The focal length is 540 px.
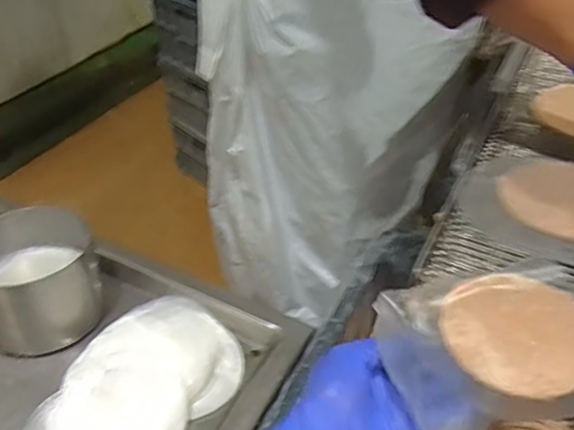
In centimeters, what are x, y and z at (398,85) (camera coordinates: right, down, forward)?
(12.8, -15.1, 65.8)

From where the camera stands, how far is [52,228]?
646 millimetres

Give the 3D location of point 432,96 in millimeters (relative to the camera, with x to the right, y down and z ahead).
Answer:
(179, -148, 712)

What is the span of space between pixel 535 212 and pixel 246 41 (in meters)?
0.438

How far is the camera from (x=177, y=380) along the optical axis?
0.536 metres

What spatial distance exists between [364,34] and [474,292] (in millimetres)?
341

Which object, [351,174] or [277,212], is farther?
[277,212]

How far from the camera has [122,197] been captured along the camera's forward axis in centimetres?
191.8

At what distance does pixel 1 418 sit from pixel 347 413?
0.376 metres

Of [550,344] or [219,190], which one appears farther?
[219,190]

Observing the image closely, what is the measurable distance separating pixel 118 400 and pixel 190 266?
1.512 m

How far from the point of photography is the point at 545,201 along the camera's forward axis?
1.453 feet

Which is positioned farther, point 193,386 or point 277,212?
point 277,212

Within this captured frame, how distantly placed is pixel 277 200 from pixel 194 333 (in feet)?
0.977

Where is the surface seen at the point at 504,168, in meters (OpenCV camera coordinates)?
(0.178, -0.038, 0.476)

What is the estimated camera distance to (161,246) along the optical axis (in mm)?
1972

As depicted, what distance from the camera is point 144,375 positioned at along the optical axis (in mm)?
538

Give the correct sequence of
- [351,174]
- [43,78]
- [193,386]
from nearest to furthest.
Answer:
[193,386] → [351,174] → [43,78]

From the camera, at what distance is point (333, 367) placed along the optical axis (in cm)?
36.5

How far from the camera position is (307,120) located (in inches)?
27.50

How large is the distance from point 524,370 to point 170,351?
13.47 inches

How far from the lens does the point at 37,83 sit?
8.600ft

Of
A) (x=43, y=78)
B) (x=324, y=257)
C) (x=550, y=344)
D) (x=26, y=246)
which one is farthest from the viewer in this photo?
(x=43, y=78)
